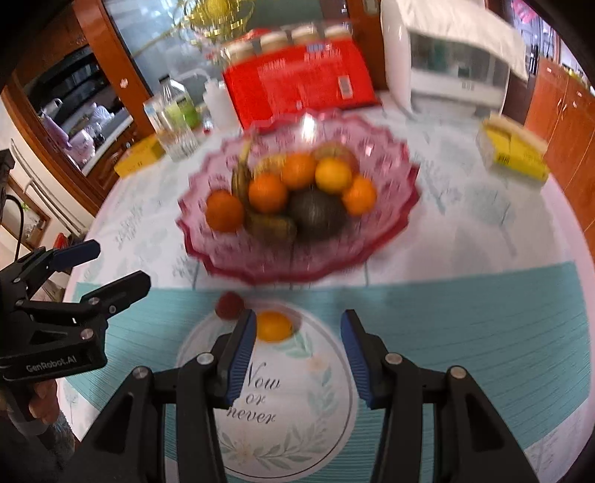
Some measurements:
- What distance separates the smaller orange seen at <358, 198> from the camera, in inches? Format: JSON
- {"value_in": 8.3}
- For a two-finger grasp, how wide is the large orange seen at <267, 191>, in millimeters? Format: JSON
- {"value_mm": 42}
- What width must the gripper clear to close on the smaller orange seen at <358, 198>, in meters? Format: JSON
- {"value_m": 0.031}
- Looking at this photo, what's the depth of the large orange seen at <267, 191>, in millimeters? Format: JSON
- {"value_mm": 221}
